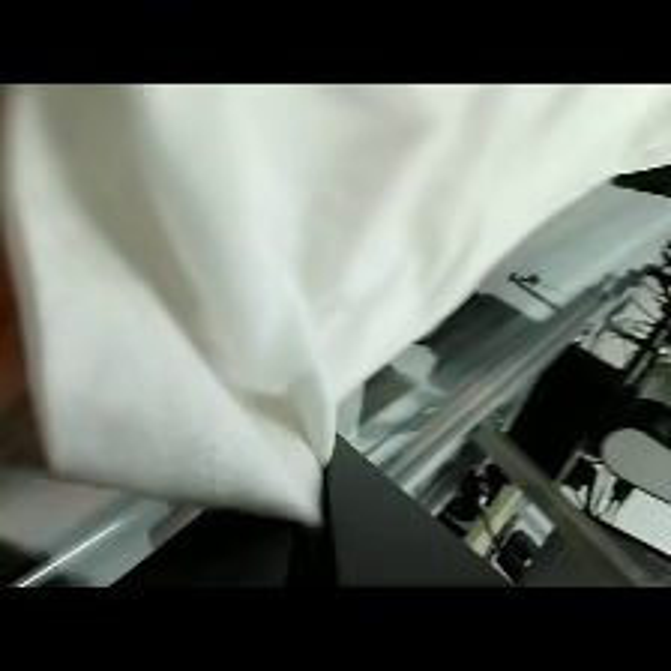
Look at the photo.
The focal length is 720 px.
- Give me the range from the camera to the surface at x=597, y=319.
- About 824 millimeters
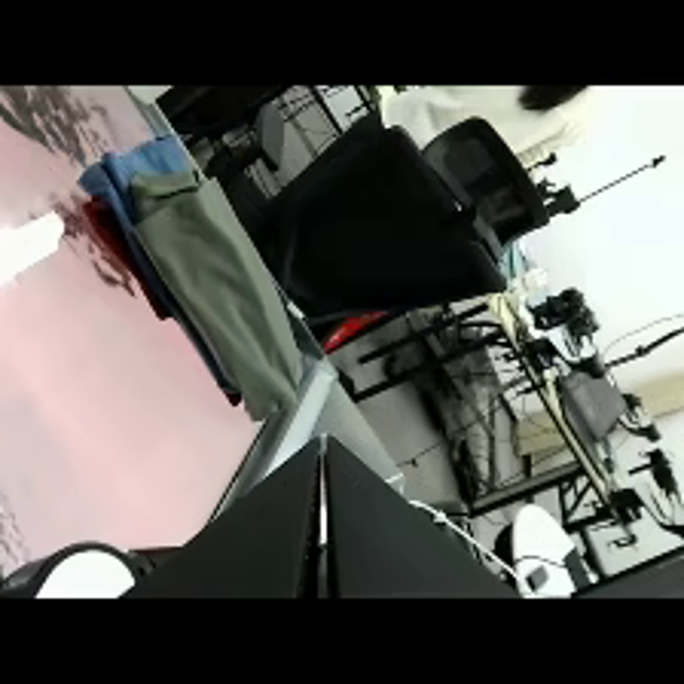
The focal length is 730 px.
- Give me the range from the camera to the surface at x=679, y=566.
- About 1556 millimeters
